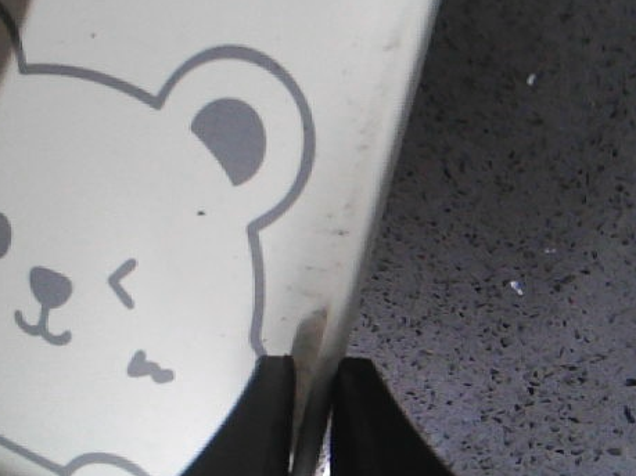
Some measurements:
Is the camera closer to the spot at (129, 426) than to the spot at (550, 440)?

Yes

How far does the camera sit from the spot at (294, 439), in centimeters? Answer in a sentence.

The distance between the lens and the spot at (294, 439) is 9.9cm.

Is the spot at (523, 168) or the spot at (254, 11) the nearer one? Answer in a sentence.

Between the spot at (254, 11) and the spot at (523, 168), the nearer to the camera turns out to be the spot at (254, 11).

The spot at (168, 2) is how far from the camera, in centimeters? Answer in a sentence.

The range from the camera to the spot at (168, 2) is 12.9cm.

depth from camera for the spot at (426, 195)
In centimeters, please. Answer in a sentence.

From the viewpoint of this photo, the spot at (426, 195) is 22.2cm away.

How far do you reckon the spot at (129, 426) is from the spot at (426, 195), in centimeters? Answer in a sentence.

The segment joining the spot at (129, 426) and the spot at (426, 195) has a length of 12.4cm.

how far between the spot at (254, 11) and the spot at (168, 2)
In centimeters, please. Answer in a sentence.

The 3D distance between the spot at (254, 11) and the spot at (168, 2) comes to 1.8cm.

